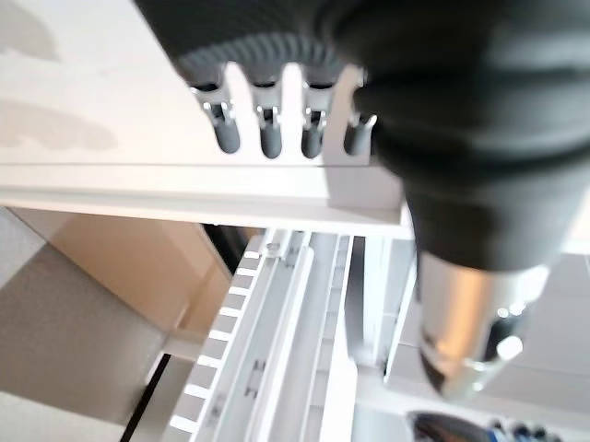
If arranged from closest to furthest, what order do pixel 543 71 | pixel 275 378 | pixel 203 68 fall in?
pixel 543 71, pixel 203 68, pixel 275 378

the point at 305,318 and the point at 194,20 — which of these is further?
the point at 305,318

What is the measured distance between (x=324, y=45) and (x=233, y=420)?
1.213 feet

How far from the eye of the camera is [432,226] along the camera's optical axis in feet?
0.221

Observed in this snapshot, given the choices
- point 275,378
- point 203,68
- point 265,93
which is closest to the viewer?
point 203,68

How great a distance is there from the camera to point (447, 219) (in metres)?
0.063

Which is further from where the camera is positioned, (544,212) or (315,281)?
(315,281)

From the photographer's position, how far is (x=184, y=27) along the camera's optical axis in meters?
0.075

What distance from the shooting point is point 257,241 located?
52.1cm

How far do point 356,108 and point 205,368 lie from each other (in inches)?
15.25

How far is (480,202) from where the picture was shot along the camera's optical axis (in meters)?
0.056

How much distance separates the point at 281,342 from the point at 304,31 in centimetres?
37.2

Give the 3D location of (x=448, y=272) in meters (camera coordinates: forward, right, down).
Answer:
(0.071, 0.036, 0.008)

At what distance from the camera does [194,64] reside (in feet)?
0.283

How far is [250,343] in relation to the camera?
39.1cm

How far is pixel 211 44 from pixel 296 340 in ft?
1.238

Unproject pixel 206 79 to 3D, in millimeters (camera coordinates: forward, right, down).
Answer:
(104, -34, -57)

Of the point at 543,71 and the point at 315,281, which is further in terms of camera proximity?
the point at 315,281

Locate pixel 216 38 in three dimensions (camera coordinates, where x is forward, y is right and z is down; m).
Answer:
(0.075, -0.022, -0.052)

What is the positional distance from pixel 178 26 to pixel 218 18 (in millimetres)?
12

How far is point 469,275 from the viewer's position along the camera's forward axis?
6.8cm

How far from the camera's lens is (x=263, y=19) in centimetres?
6.8

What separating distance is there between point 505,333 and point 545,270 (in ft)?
0.066
